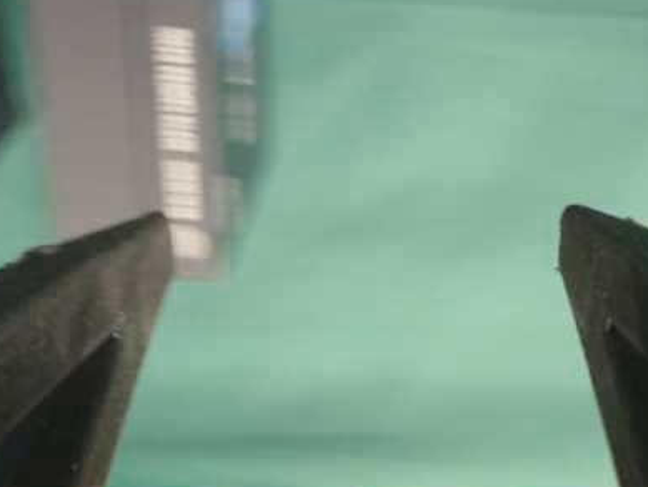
**Measure how much further back the spot at (420, 72) is relative to the spot at (39, 469). (in millimeters) Number only.**
271

